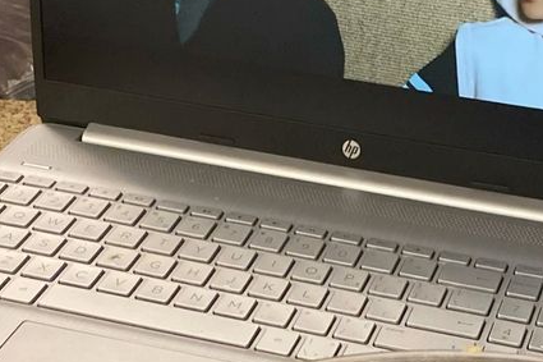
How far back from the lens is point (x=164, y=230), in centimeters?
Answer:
around 85.7 cm
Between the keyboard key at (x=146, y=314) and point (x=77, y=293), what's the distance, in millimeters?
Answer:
around 36 mm
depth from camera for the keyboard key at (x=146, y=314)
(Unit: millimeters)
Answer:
around 799 mm
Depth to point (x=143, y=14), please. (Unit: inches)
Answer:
around 34.5 in
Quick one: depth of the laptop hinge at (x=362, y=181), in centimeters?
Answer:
around 88.7 cm
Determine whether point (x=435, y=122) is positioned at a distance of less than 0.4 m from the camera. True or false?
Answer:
false
